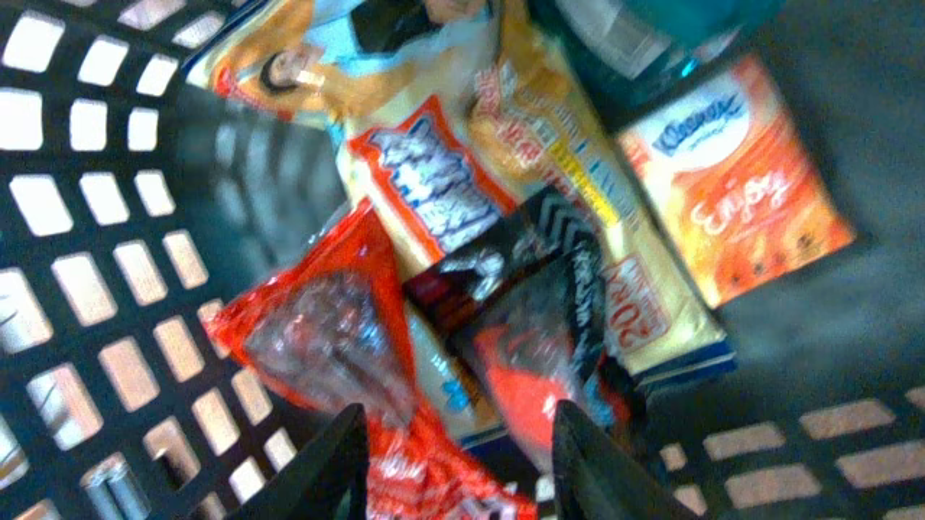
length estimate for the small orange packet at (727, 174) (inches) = 3
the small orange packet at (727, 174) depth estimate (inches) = 6
